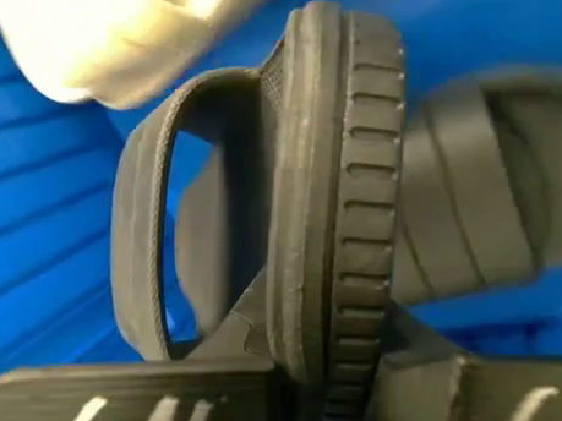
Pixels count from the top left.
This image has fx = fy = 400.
Seen from the camera, which is farther off, the black slide at <508, 200> or the spot at <33, 229>?
The spot at <33, 229> is further.
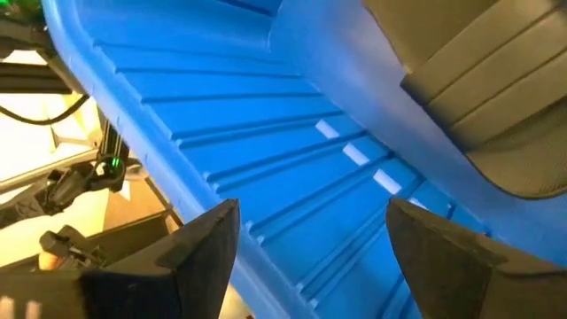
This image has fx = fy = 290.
Seen from the camera, which is farther off, the bin wall at <265, 115> or the spot at <263, 304>?
The bin wall at <265, 115> is further.
